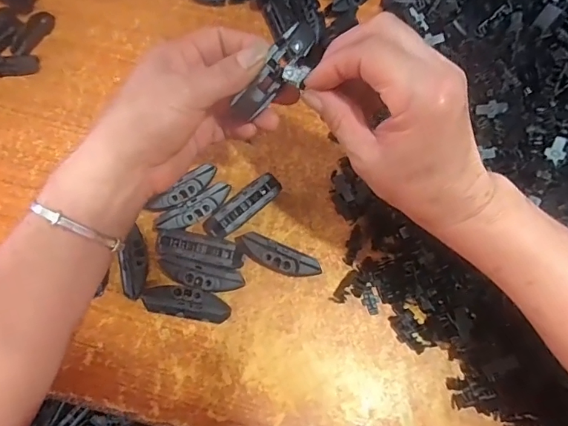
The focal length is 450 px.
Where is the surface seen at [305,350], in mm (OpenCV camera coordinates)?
(17, 111, 368)

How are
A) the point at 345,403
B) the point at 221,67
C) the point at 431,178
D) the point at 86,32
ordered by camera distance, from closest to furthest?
the point at 431,178
the point at 221,67
the point at 345,403
the point at 86,32

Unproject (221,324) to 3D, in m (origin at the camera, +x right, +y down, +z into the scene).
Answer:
(-0.052, 0.092, 0.367)

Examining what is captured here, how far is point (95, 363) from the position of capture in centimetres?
34.7

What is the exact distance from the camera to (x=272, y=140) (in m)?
0.422

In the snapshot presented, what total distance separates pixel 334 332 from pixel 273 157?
0.163 m

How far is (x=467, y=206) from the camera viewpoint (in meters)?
0.262

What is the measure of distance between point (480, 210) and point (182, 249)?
22.3cm

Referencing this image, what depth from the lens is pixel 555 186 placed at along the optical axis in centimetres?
37.2

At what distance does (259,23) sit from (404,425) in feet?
1.287

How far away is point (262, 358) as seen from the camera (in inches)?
14.31

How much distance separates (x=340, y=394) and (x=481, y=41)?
1.060 feet

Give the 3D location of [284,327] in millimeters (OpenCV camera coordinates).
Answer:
(0, 94, 371)

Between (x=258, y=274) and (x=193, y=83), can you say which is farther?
(x=258, y=274)

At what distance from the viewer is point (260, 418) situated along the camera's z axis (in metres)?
0.349

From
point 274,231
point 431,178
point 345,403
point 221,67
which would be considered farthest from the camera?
point 274,231

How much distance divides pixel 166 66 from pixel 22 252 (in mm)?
142

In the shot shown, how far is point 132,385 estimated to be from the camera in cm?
34.7

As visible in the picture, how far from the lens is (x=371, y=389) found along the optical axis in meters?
0.364

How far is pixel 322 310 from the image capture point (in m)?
0.379

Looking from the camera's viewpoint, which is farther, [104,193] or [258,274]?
[258,274]

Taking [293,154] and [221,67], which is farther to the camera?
[293,154]

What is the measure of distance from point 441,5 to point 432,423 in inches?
14.82
